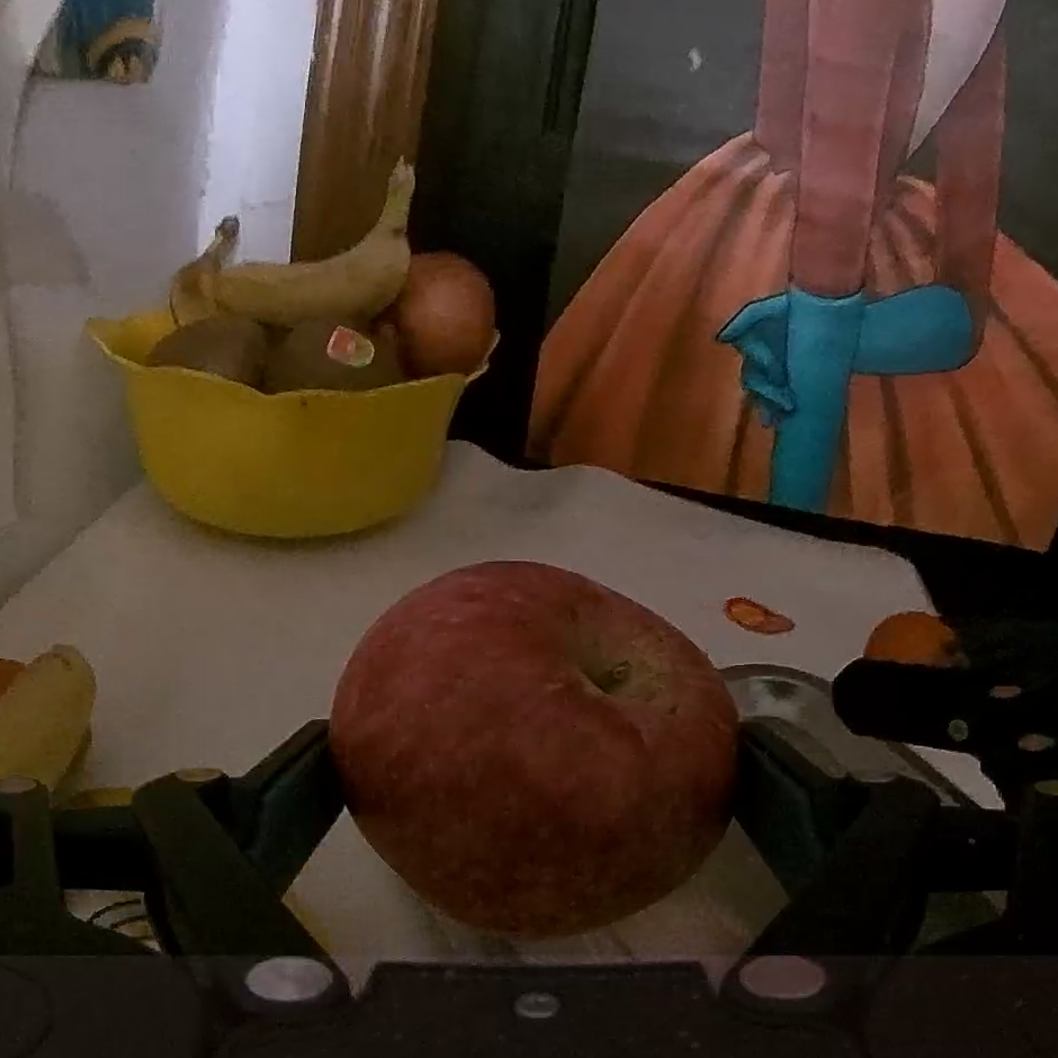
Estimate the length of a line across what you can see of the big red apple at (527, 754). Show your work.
True size ≈ 6.1 cm
Edges: (417, 893), (646, 608)
Size in pixels = √((646 - 417)² + (893 - 608)²) = 366 px
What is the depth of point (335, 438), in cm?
37.6
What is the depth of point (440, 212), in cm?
72.2
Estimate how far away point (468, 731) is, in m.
0.12
